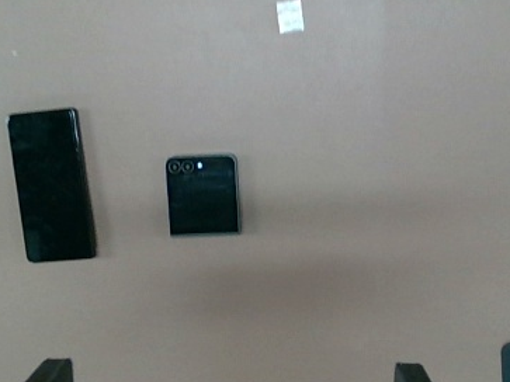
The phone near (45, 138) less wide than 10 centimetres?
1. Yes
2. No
1.
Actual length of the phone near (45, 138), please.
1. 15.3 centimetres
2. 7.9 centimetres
1.
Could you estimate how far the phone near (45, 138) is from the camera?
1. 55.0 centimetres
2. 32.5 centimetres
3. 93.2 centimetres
1.
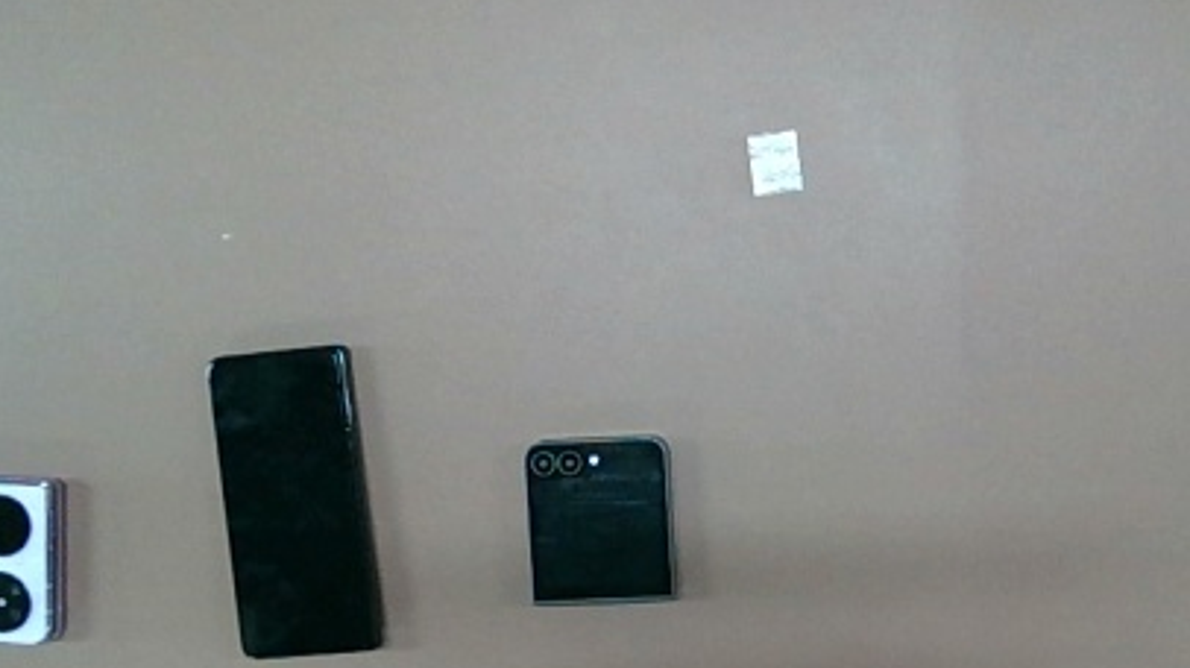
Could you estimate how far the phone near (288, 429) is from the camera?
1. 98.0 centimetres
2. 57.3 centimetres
2.
